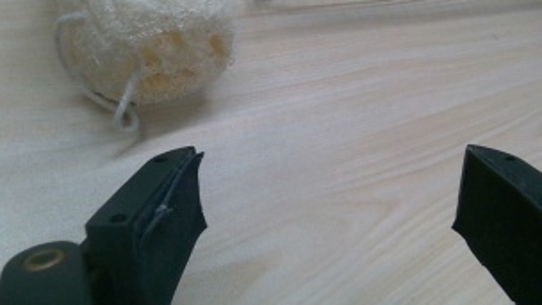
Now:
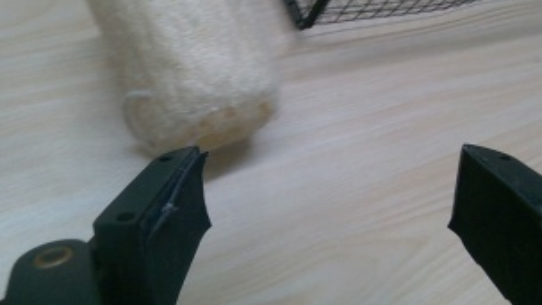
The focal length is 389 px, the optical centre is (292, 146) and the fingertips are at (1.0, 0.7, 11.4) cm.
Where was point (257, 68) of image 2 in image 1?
out of view
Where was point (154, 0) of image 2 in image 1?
out of view
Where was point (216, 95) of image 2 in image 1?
[160, 12]
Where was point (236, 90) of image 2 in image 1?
[182, 9]
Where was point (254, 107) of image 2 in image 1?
[205, 41]
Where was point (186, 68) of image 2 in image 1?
out of view
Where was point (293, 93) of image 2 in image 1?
[252, 52]
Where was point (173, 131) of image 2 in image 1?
[112, 57]
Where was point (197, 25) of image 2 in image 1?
out of view
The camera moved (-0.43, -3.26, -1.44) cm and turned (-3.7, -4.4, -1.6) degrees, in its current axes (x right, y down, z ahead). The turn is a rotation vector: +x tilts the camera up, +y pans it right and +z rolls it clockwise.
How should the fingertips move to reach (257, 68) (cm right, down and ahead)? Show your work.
Match in image 1: out of view, so can't triangulate
Depth ≈ 14.1 cm
Right of the camera = (x − centre x) × depth ÷ focal length = (257 − 292) × 14.1 ÷ 389 = -1.3 cm
Down from the camera = (y − centre y) × depth ÷ focal length = (68 − 146) × 14.1 ÷ 389 = -2.8 cm
Offset = (right, down, depth) − fingertips = (-1.3, -2.8, 14.1) − (1.0, 0.7, 11.4) = (-2.3, -3.5, 2.7) cm
Between the fingers? no
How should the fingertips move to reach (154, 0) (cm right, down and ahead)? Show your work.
Match in image 1: out of view, so can't triangulate
Depth ≈ 13.4 cm
Right of the camera = (x − centre x) × depth ÷ focal length = (154 − 292) × 13.4 ÷ 389 = -4.8 cm
Down from the camera = (y − centre y) × depth ÷ focal length = (0 − 146) × 13.4 ÷ 389 = -5.0 cm
Offset = (right, down, depth) − fingertips = (-4.8, -5.0, 13.4) − (1.0, 0.7, 11.4) = (-5.8, -5.7, 2.0) cm
Between the fingers? no
